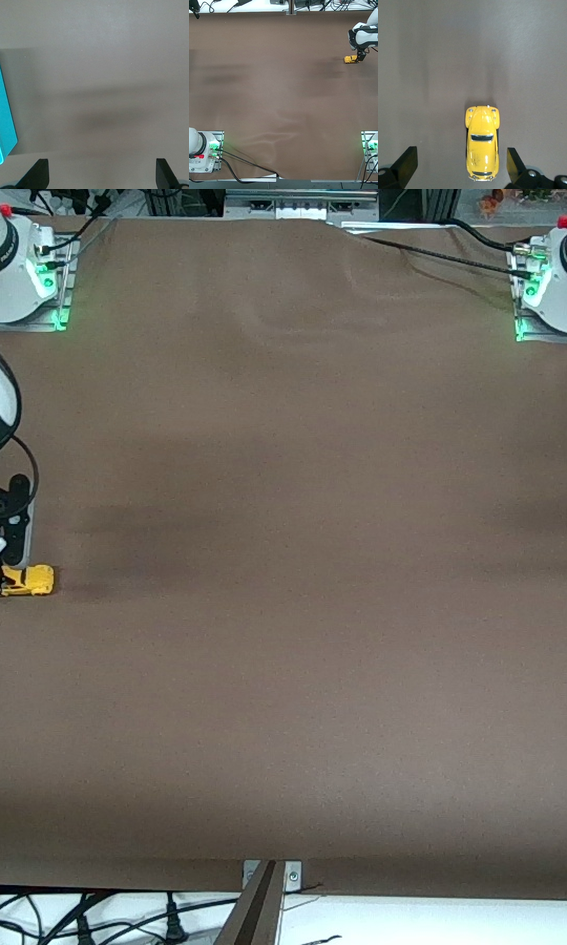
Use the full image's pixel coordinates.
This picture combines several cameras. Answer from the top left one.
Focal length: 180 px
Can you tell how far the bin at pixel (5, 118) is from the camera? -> 21.9 inches
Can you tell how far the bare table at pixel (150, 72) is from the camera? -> 21.0 inches
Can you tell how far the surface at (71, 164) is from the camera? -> 24.8 inches
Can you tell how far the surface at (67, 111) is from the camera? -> 23.0 inches
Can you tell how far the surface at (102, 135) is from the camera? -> 23.5 inches
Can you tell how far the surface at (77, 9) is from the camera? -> 20.0 inches
